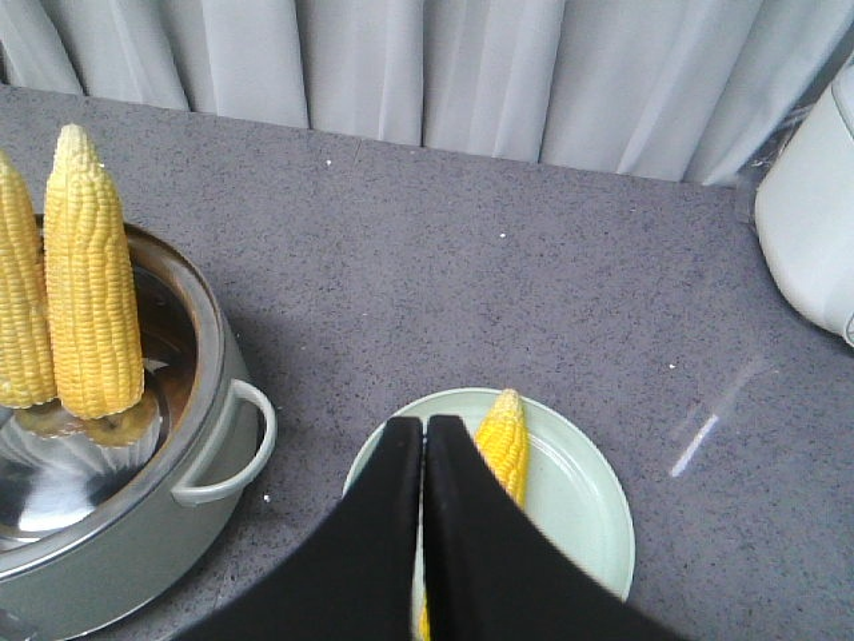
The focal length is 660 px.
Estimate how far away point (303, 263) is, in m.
0.61
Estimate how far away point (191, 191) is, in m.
0.66
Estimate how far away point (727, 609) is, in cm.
45.1
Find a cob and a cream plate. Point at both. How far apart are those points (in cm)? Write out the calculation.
Cob: at (28, 383), depth: about 41.7 cm
Cream plate: at (577, 504), depth: about 47.4 cm
Offset across the image: about 36.8 cm
Depth offset = 47.4 - 41.7 = 5.7 cm
Straight-line distance = sqrt(offset across the image^2 + depth offset^2) = sqrt(36.8^2 + 5.7^2) = 37.2 cm
